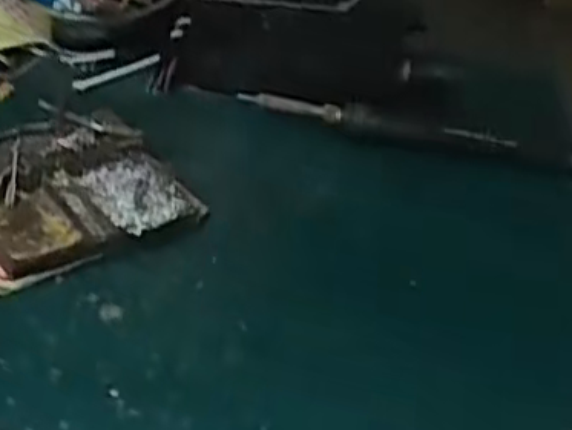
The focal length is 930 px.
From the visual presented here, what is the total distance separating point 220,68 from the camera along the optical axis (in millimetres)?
668

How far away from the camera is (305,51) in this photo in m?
0.61

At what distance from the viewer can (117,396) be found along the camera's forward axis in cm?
39.7

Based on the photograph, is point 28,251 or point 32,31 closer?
point 28,251

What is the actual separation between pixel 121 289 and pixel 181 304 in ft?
0.10

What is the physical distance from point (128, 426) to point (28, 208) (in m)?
0.15

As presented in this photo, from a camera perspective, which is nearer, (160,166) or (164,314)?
(164,314)

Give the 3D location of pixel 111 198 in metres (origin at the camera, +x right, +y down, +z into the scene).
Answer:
(-0.094, -0.009, 0.500)

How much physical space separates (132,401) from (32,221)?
0.416 ft

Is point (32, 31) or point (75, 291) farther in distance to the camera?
point (32, 31)

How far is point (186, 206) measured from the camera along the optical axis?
50.3 cm

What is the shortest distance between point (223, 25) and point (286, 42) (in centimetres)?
4.9

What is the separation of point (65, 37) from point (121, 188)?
18.6 centimetres

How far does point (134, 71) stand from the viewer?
625mm

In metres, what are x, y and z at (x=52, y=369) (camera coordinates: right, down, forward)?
(-0.102, 0.068, 0.405)

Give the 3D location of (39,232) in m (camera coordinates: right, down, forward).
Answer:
(-0.125, 0.009, 0.467)

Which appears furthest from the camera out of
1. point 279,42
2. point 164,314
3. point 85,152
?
point 279,42

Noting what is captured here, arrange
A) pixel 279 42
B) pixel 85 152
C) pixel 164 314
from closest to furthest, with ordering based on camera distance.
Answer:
pixel 164 314 → pixel 85 152 → pixel 279 42

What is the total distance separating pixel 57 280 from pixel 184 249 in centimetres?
7.0

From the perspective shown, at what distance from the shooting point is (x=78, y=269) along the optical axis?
0.46 meters

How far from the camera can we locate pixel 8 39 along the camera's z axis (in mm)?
618

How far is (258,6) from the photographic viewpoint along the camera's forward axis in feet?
1.96

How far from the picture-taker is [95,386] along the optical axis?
1.315ft
